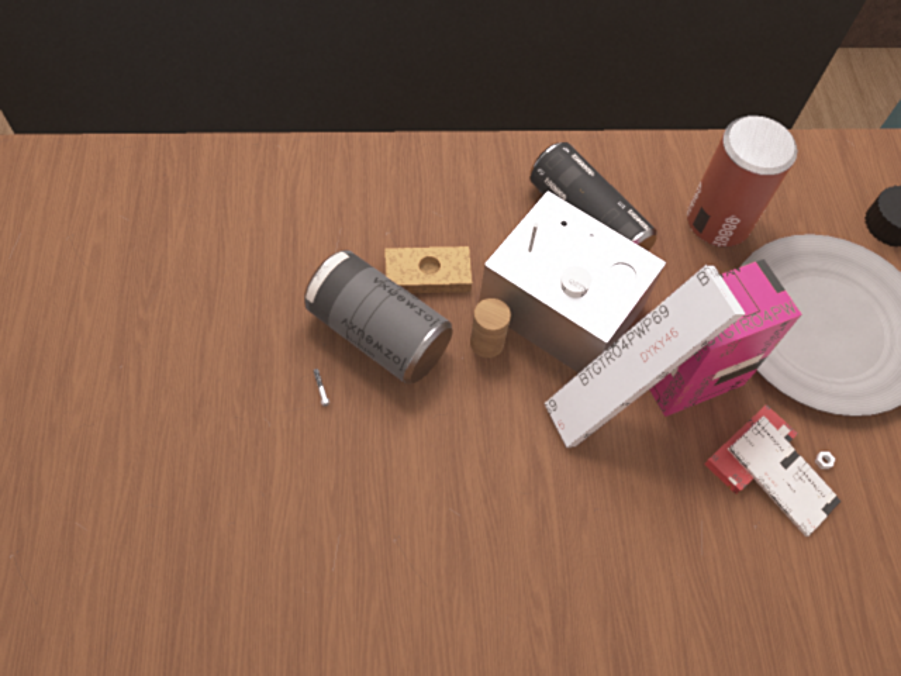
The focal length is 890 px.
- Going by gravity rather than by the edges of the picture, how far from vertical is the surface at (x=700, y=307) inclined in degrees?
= 33
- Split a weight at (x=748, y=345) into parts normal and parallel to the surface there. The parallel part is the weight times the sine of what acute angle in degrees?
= 90
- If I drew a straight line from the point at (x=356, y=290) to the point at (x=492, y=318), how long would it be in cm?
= 12
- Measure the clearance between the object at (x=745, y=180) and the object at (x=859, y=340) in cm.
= 2
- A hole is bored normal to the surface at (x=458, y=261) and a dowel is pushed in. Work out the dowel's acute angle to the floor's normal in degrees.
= 0
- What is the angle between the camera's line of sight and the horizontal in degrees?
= 62
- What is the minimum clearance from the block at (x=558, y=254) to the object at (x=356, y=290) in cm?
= 5
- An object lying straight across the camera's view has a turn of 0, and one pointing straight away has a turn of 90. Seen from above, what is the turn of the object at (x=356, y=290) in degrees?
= 38
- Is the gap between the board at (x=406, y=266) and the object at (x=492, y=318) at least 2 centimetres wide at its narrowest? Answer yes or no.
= Yes.
